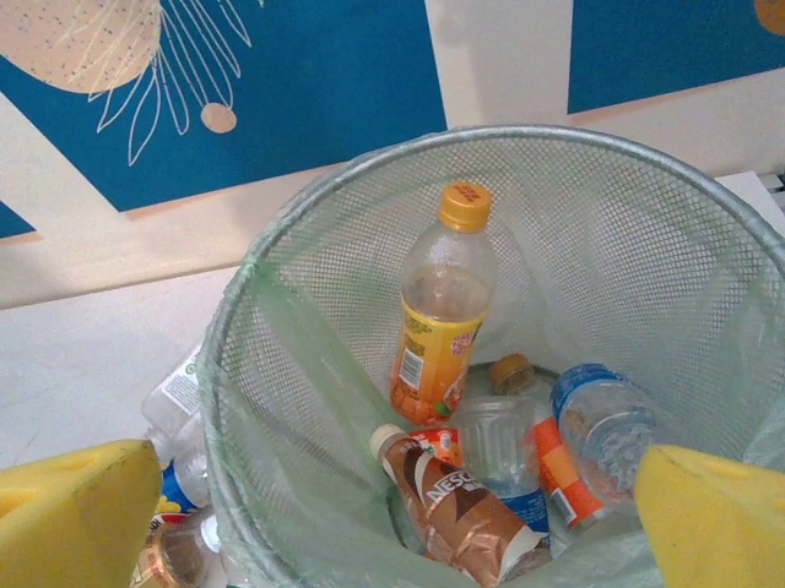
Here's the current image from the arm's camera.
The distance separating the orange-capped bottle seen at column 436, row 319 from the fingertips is 22.5 cm.
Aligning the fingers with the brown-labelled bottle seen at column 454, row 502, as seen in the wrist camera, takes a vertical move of 18.9 cm down.
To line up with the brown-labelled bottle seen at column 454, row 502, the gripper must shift right.
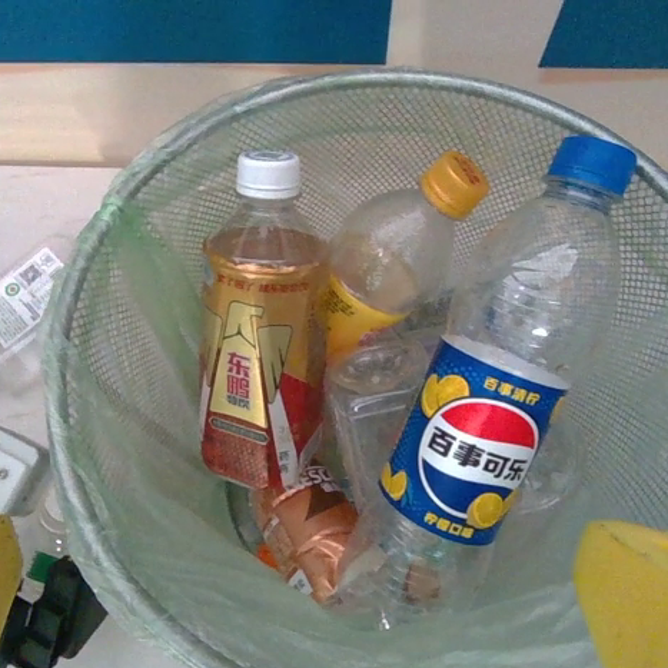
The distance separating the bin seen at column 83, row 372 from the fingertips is 14.8 cm.
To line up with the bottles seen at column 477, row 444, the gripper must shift right.
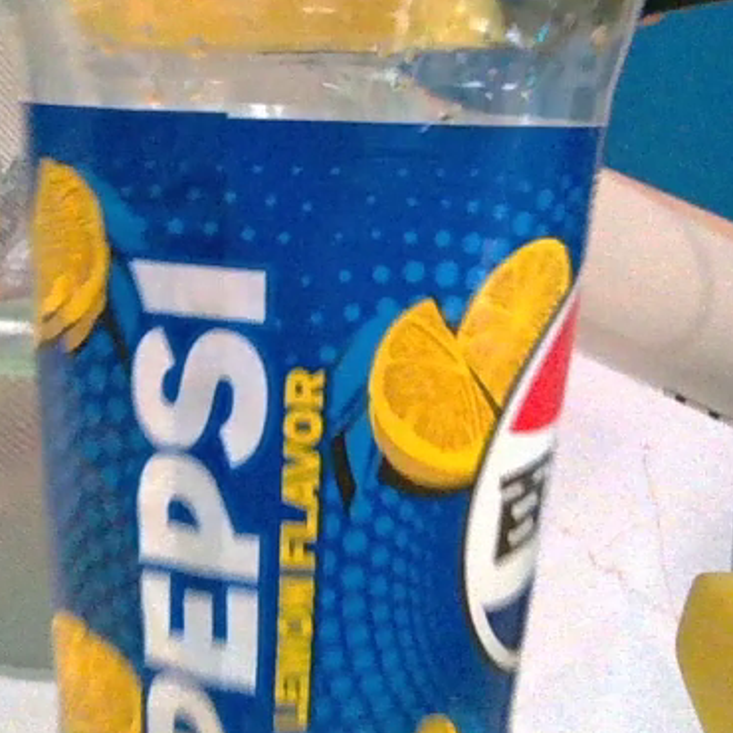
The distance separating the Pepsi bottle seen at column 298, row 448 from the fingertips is 3.5 cm.
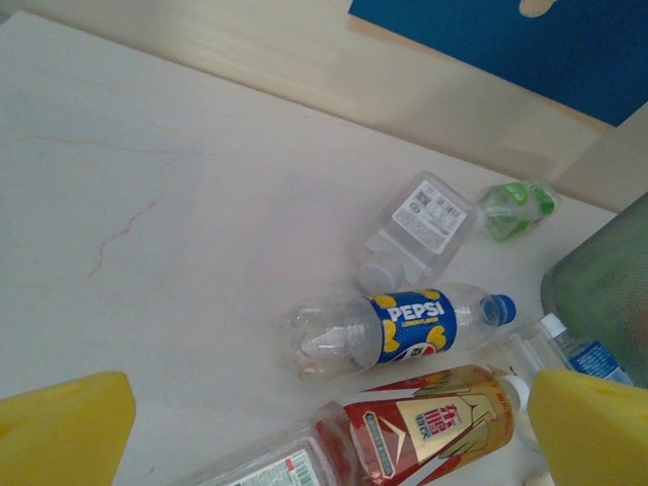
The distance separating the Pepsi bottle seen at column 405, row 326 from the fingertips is 22.7 cm.
